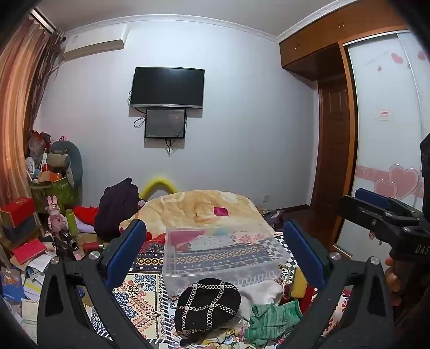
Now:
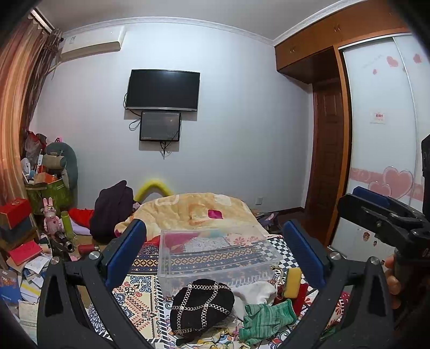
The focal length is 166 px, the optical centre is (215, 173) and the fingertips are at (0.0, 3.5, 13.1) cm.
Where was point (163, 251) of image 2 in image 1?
[168, 250]
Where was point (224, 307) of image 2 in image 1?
[230, 307]
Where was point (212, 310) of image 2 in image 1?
[217, 311]
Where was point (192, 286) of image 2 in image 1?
[198, 286]
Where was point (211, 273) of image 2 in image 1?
[217, 272]
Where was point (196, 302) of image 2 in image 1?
[201, 302]
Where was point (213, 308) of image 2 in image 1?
[219, 309]
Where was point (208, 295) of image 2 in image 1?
[214, 294]
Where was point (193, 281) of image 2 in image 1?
[199, 280]
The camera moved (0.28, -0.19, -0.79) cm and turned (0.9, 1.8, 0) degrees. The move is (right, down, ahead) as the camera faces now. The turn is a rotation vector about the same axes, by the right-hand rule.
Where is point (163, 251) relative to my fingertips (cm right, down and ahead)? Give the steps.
Match in image 1: (168, 250)
Lens distortion: too large to triangulate
Depth ≈ 32.5 cm
Right of the camera ≈ -11.6 cm
Down from the camera ≈ 17.5 cm
Offset = (right, down, depth) − fingertips = (-11.6, 17.5, 32.5) − (0.0, 3.5, 13.1) = (-11.6, 14.0, 19.4) cm
Would closing now pinch that exact spot? no
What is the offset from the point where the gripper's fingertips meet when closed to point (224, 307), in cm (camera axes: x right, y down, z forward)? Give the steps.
Match in image 1: (230, 307)
Lens distortion: too large to triangulate
Depth ≈ 19.4 cm
Right of the camera ≈ 1.4 cm
Down from the camera ≈ 20.8 cm
Offset = (right, down, depth) − fingertips = (1.4, 20.8, 19.4) − (0.0, 3.5, 13.1) = (1.4, 17.3, 6.3) cm
Would closing now pinch that exact spot? no
